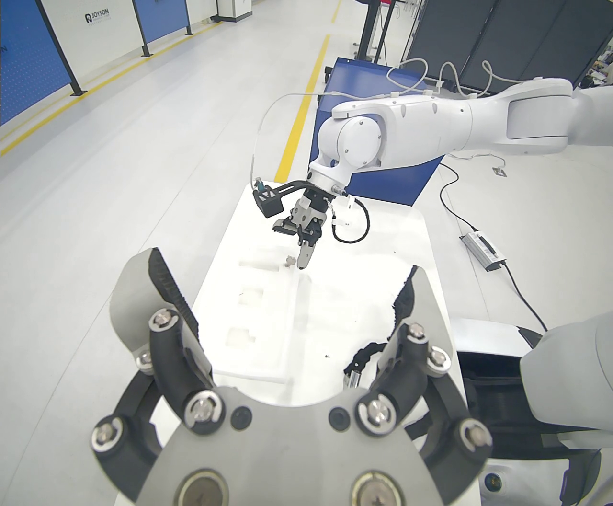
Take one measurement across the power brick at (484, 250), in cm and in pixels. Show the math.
True size ~ 29.0 cm
Edge pixels: (469, 232), (499, 268)
Apparent size = sqrt((499 - 469)**2 + (268 - 232)**2) = 47 px
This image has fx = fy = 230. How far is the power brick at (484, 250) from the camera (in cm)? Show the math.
Depth = focal length * true size / apparent size = 230 * 29.0 / 47 = 141.9 cm
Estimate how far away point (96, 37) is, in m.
2.404
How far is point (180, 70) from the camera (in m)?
2.913
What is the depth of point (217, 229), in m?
1.425
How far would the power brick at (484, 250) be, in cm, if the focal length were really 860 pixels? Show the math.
Depth = focal length * true size / apparent size = 860 * 29.0 / 47 = 530.6 cm
